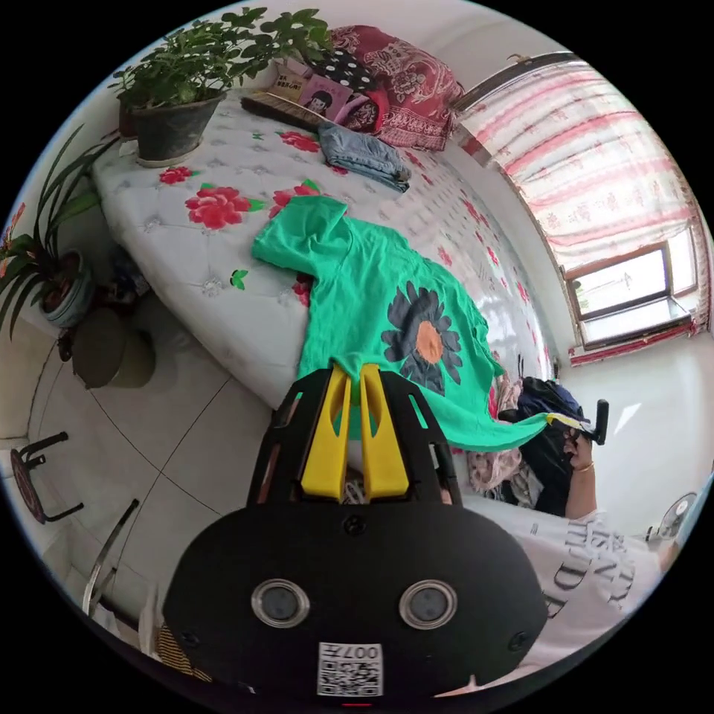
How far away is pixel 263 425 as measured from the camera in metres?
1.102

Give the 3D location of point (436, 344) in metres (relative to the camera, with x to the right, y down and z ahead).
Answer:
(0.221, -0.049, 0.574)

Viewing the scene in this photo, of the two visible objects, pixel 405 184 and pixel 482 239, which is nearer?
pixel 405 184

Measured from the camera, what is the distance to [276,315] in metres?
0.347

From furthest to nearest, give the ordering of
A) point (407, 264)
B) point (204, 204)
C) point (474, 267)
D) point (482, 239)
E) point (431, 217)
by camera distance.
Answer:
point (482, 239) → point (474, 267) → point (431, 217) → point (407, 264) → point (204, 204)

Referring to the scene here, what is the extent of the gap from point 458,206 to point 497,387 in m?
1.169

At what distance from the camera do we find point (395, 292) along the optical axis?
50.4 cm

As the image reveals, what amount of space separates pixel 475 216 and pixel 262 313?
172.4 cm

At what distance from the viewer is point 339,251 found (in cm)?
42.4

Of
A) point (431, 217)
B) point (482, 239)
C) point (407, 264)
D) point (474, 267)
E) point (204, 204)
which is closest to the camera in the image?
point (204, 204)

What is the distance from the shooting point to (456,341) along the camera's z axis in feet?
2.089

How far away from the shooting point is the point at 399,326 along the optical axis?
0.496 m

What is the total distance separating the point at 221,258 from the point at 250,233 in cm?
8.7

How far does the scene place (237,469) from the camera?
966 mm

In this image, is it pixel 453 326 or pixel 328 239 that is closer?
pixel 328 239

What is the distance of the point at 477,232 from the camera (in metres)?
1.130

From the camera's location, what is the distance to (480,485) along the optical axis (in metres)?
0.553

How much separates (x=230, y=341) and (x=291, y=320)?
114 millimetres

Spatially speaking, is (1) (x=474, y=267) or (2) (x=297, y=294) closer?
(2) (x=297, y=294)

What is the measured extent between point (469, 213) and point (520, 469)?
1599 millimetres

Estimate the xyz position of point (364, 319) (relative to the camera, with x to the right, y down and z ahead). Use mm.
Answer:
(10, -91, 443)

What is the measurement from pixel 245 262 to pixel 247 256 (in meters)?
0.015

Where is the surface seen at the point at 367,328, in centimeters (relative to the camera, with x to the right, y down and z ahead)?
(1.7, -7.2, 44.3)
